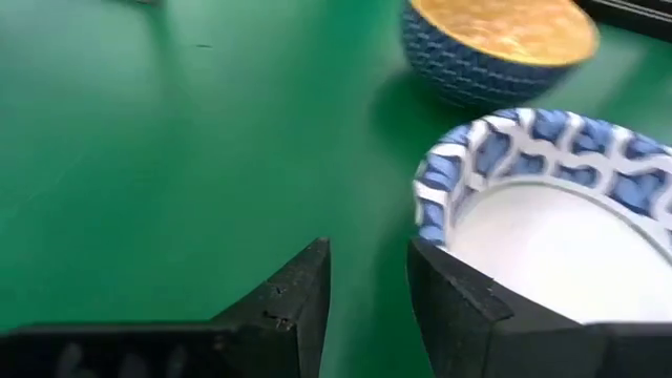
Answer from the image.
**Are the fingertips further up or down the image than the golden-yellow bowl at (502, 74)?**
down

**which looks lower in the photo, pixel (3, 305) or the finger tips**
pixel (3, 305)

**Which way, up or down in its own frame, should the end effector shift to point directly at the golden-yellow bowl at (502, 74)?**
up

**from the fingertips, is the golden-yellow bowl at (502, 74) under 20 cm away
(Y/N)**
Y

